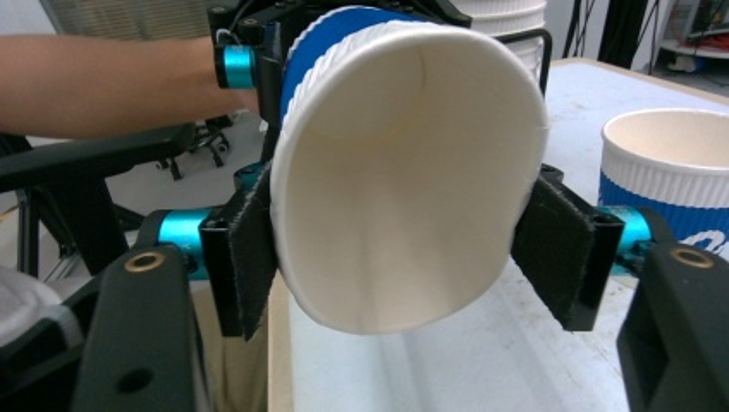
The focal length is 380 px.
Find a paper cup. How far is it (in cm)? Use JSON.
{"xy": [413, 138], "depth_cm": 15.1}
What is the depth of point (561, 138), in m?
0.410
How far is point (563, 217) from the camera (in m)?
0.085
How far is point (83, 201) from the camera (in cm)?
42.6
